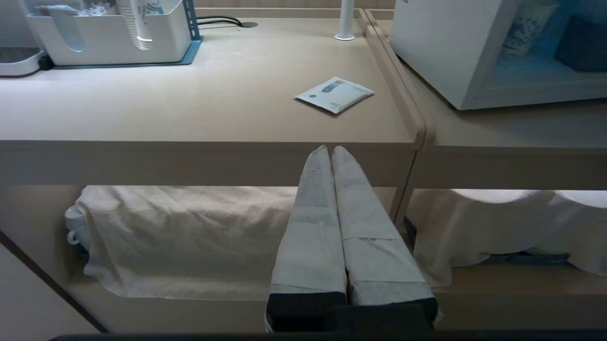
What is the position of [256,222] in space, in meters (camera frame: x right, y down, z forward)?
(-0.112, 0.116, 0.768)

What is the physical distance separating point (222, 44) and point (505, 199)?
0.795 metres

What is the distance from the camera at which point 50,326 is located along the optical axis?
3.025ft

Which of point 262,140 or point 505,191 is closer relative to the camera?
point 262,140

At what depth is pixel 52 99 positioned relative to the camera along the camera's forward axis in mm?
571

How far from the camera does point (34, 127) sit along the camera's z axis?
1.653ft

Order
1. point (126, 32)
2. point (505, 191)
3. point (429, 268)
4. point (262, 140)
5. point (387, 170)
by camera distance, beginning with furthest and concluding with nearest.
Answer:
1. point (429, 268)
2. point (505, 191)
3. point (126, 32)
4. point (387, 170)
5. point (262, 140)

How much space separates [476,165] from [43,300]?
1073 mm

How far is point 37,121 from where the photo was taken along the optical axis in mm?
516

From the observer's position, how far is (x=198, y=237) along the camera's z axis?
792 mm

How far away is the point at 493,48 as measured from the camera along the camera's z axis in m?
0.452

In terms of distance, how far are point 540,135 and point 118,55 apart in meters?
0.823

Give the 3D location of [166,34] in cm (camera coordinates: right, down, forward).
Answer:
(-28.6, -29.8, 65.0)

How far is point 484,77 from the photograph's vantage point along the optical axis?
487 mm

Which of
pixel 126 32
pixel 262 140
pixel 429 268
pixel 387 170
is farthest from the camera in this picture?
pixel 429 268

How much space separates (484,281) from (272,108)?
740mm

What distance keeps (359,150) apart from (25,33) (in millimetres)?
762

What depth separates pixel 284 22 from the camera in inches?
37.12

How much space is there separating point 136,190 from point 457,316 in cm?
96.6

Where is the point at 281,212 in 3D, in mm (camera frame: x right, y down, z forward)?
(-51, 91, 761)

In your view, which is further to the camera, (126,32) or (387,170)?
(126,32)

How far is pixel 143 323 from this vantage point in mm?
926

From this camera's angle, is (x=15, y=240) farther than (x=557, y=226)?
No
